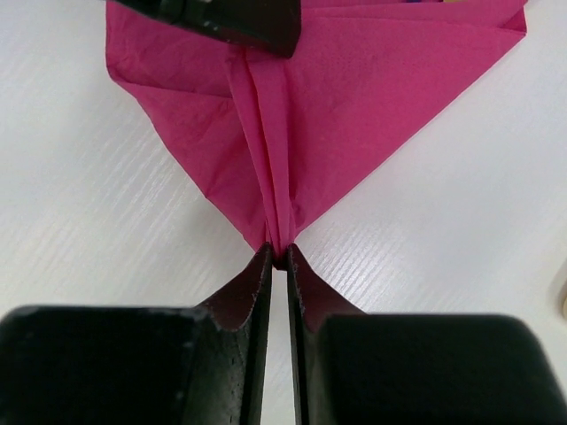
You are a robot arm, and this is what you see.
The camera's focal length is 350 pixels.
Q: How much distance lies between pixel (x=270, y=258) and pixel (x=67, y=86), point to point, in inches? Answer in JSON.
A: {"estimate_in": 4.9}
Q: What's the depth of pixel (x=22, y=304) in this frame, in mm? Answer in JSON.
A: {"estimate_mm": 168}
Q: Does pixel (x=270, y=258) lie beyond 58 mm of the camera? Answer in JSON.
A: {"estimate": true}
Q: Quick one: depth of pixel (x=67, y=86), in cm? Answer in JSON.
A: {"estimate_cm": 16.0}
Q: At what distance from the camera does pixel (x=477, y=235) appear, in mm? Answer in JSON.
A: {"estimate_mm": 179}
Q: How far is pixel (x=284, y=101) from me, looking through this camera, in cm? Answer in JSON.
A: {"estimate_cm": 15.9}
